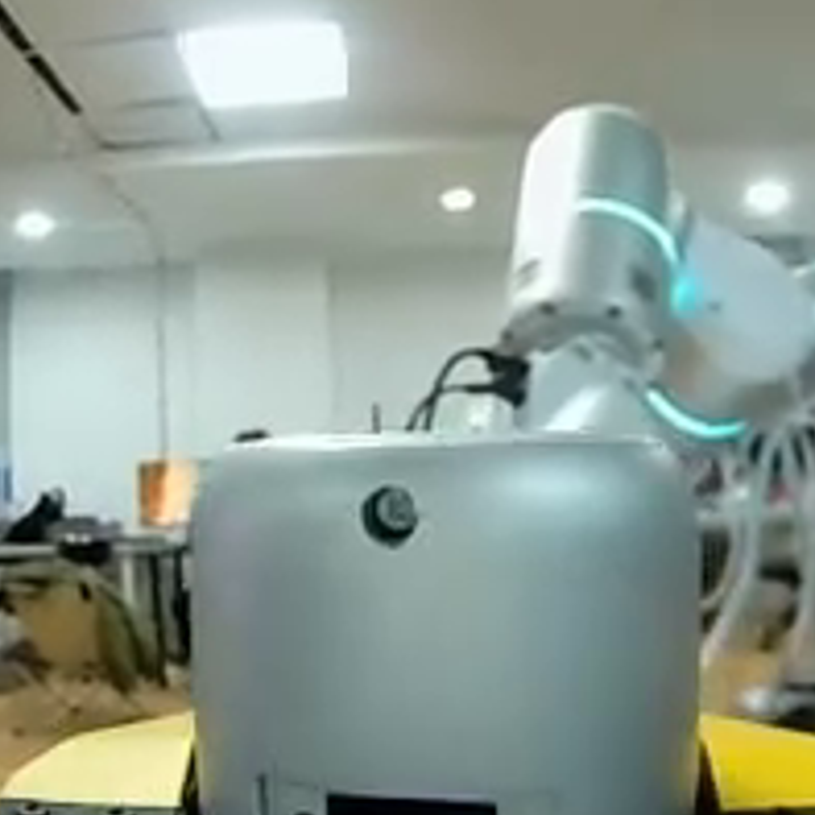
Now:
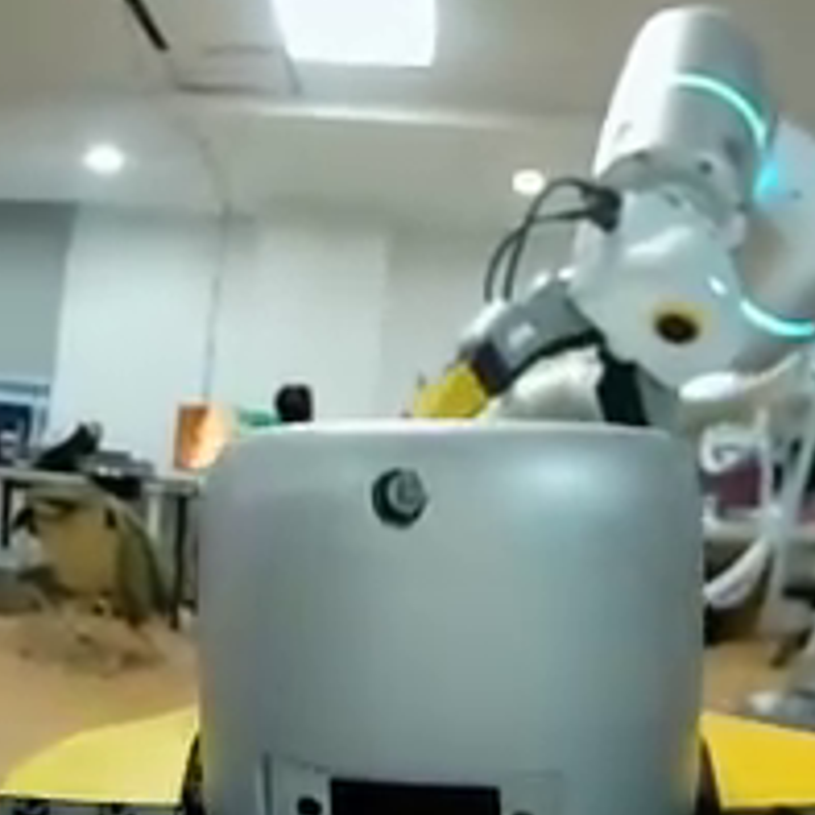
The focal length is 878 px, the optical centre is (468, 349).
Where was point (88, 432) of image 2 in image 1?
[52, 500]
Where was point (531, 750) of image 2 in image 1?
moved
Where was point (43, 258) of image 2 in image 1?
out of view
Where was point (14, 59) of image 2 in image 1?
out of view
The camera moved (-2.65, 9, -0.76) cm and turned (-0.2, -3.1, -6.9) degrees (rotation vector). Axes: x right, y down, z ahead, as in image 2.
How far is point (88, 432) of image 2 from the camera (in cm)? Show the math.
Match in image 1: (52, 500)
Lens distortion: too large to triangulate
Depth ≈ 472.8 cm
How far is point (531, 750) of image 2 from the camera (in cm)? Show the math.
Match in image 1: it moved, so can't triangulate
Depth ≈ 6.8 cm
